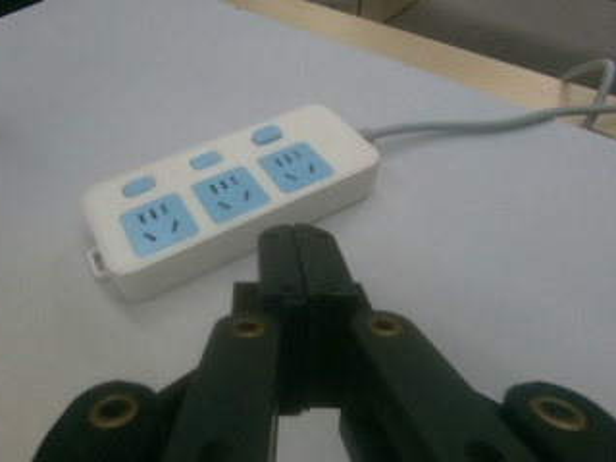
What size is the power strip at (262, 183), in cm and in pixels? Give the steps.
Actual size ~ 17.6 cm
Endpoints: (88, 254), (367, 142)
Apparent size = sqrt((367 - 88)**2 + (254 - 142)**2) = 301 px
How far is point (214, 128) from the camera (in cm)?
31.1
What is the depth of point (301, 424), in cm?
18.2
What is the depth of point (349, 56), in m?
0.37
